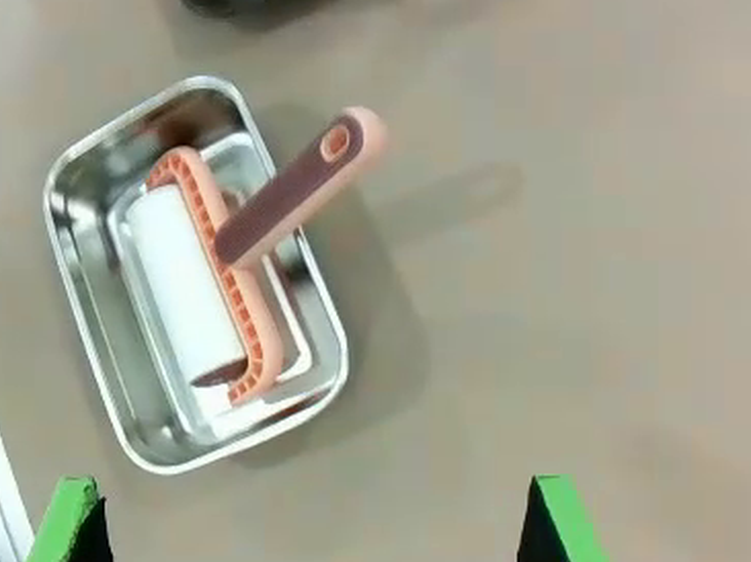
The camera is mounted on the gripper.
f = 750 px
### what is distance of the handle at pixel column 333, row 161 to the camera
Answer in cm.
Maybe 29.6 cm.

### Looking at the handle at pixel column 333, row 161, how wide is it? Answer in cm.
I'd estimate 2.2 cm.

